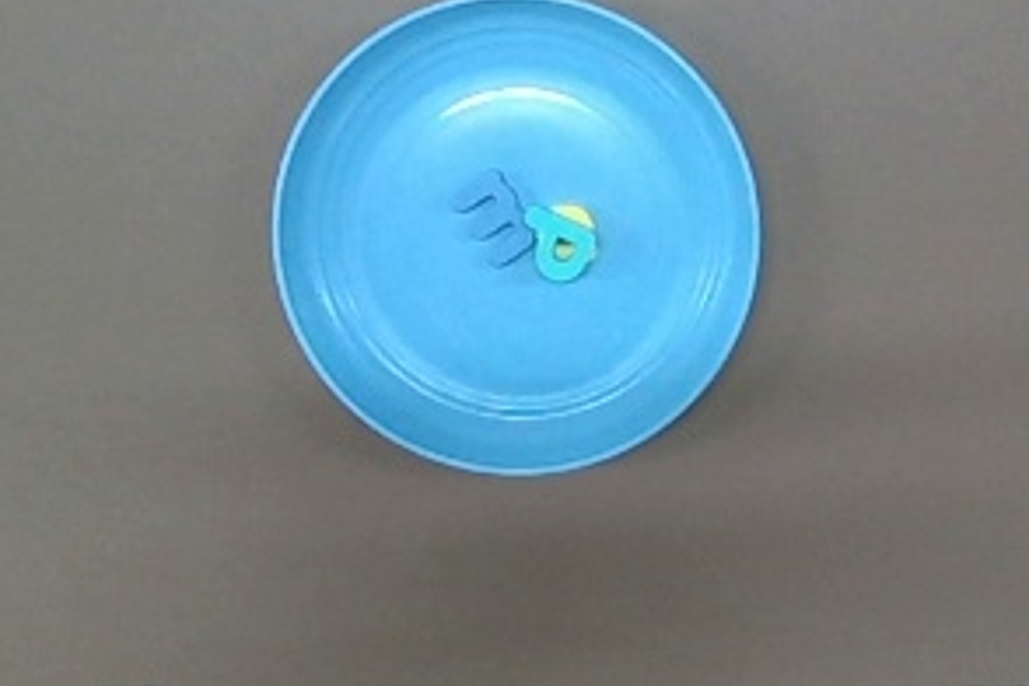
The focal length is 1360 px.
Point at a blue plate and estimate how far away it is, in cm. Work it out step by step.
Pixel: (369, 369)
Opposite edges: (274, 234), (764, 234)
Apparent span = 764 - 274 = 490 px
Real span ~ 19.8 cm
Depth = focal length * real span / apparent span = 1360 * 19.8 / 490 = 55.0 cm
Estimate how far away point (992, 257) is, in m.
0.580
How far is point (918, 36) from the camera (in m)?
0.571
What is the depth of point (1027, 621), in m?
0.595
